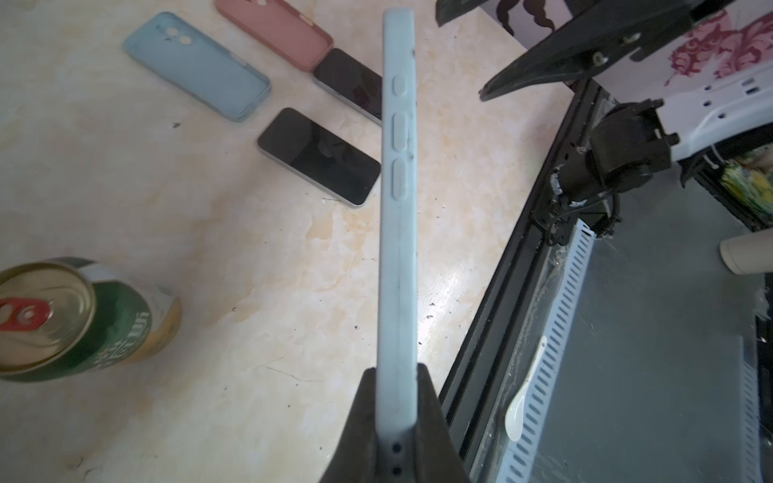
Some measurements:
- Where would you grab the pink case @ (x=269, y=19), its left or right side, to pull it in toward the middle of the image?
= right
- Would the part of the pink case @ (x=269, y=19) survive a crop that discards the left half of the image?
= no
